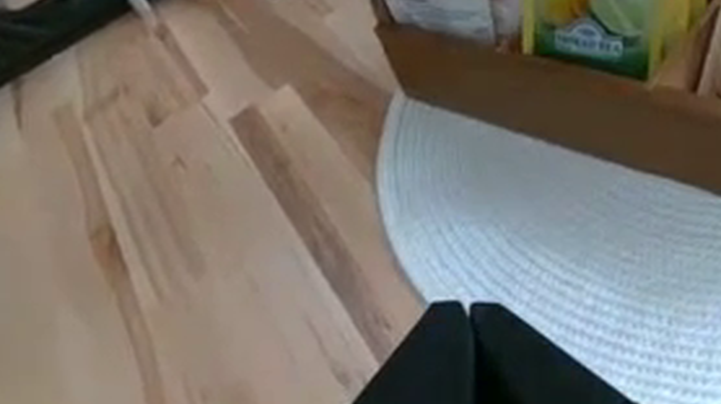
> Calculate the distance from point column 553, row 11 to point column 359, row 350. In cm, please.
17.0
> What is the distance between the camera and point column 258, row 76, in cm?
54.6
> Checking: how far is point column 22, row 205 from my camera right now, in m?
0.547
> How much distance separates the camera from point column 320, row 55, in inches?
21.0
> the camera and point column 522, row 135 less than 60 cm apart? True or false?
true
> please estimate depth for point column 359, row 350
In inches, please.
14.3
